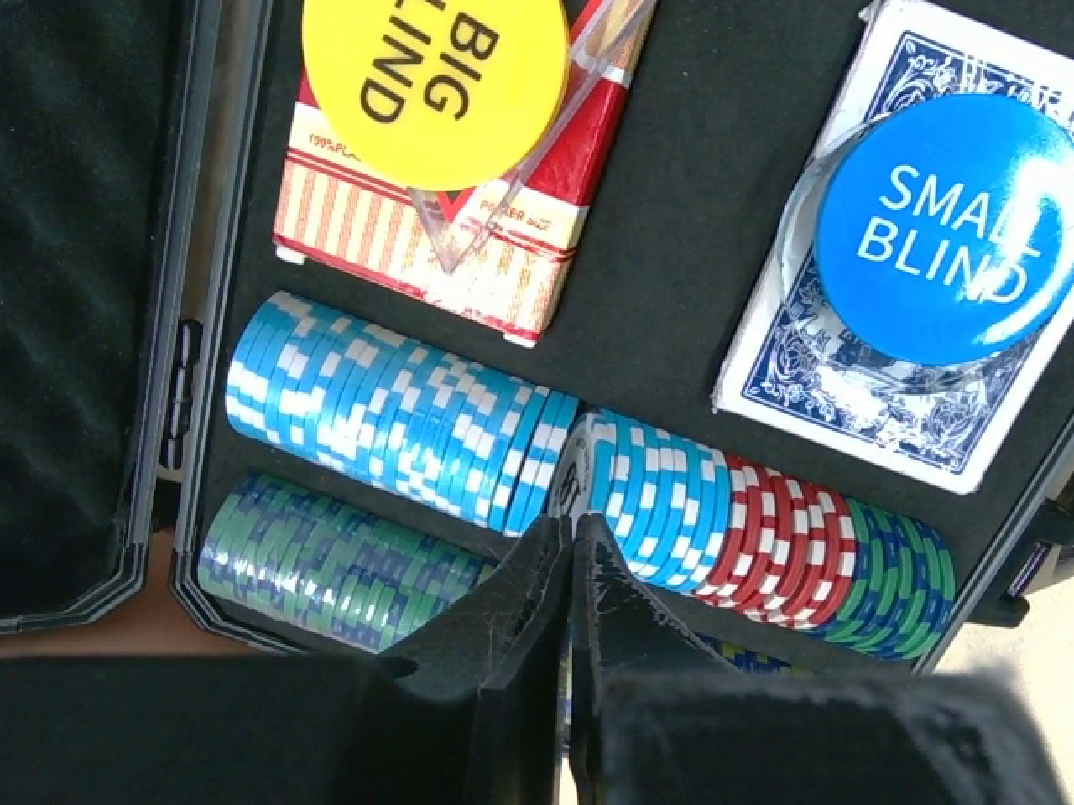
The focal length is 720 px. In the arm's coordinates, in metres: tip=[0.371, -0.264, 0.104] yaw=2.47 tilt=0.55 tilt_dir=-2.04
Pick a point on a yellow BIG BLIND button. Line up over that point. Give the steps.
Yellow BIG BLIND button: at (435, 71)
Spot straight below the gripper: (587, 493)
Gap right in the picture ≈ -0.025 m
Gap up in the picture ≈ 0.088 m
Picture right, in the arm's axes = (cos(yaw), sin(yaw)) = (cos(2.47), sin(2.47)) = (-0.783, 0.622)
Picture up, in the arm's axes = (-sin(yaw), cos(yaw)) = (-0.622, -0.783)
Move = gap right × picture right + gap up × picture up = -0.025 × (-0.783, 0.622) + 0.088 × (-0.622, -0.783) = (-0.035, -0.084) m
New position = tip + move = (0.371, -0.264) + (-0.035, -0.084) = (0.336, -0.348) m
Distance to move = √((-0.035)² + (-0.084)²) = 0.091 m
Already lined up (within 0.02 m)? 0.091 ≥ 0.02, so no
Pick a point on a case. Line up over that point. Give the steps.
Case: at (79, 351)
Spot straight below the gripper: (587, 493)
Gap right in the picture ≈ -0.132 m
Gap up in the picture ≈ 0.028 m
Picture right, in the arm's axes = (cos(yaw), sin(yaw)) = (cos(2.47), sin(2.47)) = (-0.783, 0.622)
Picture up, in the arm's axes = (-sin(yaw), cos(yaw)) = (-0.622, -0.783)
Move = gap right × picture right + gap up × picture up = -0.132 × (-0.783, 0.622) + 0.028 × (-0.622, -0.783) = (0.086, -0.104) m
New position = tip + move = (0.371, -0.264) + (0.086, -0.104) = (0.457, -0.368) m
Distance to move = √(0.086² + (-0.104)²) = 0.135 m
Already lined up (within 0.02 m)? 0.135 ≥ 0.02, so no
